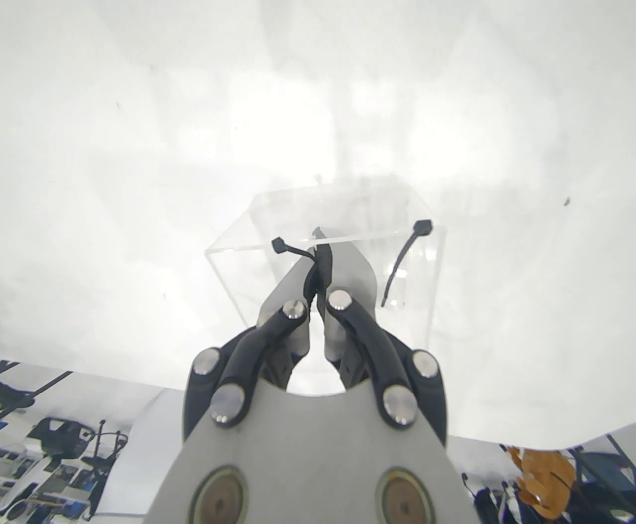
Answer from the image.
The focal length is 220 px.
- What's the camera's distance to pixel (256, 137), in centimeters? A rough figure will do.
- roughly 10 centimeters
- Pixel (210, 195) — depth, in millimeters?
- roughly 120 millimeters
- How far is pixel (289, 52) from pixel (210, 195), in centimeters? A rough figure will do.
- roughly 8 centimeters
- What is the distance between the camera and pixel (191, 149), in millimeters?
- roughly 107 millimeters
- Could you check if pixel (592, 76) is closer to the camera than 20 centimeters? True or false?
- true
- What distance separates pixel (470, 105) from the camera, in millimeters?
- roughly 87 millimeters
